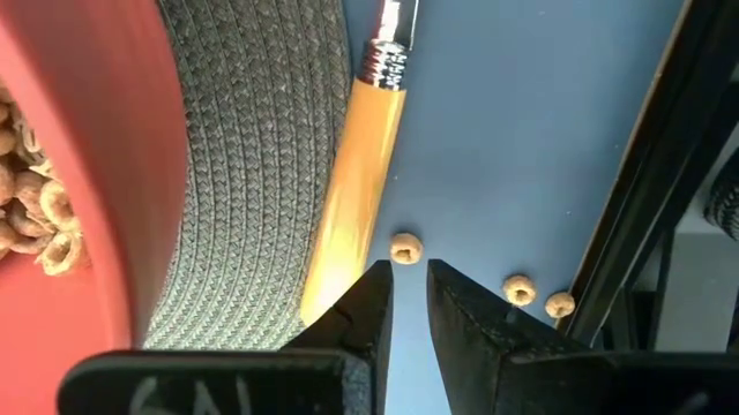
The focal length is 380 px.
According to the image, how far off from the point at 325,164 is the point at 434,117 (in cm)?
3.3

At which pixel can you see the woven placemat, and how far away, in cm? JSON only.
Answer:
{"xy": [249, 173], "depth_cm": 10.8}

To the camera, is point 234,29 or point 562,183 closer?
point 234,29

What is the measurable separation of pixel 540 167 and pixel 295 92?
73 millimetres

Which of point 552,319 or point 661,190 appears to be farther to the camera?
point 552,319

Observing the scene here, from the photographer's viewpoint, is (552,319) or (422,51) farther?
(552,319)

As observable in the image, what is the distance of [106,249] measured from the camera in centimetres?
4.8

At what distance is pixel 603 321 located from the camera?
0.379 feet

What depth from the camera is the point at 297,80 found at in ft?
0.309

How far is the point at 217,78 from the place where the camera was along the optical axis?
94 mm

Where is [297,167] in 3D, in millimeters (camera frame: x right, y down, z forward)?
(-21, -12, 107)

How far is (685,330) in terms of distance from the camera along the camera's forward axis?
95mm

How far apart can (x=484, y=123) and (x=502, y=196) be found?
0.083 feet

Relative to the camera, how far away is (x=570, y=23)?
8.7 centimetres

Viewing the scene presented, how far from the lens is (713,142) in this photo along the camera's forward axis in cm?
8.0

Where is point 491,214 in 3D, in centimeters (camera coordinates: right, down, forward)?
(3.8, 0.2, 11.9)

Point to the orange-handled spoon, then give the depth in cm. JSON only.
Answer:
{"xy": [359, 197], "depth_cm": 10.6}

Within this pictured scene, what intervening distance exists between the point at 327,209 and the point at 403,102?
1.49 inches

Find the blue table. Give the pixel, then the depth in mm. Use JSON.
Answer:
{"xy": [507, 137], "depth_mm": 104}

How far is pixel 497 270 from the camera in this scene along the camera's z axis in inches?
5.13
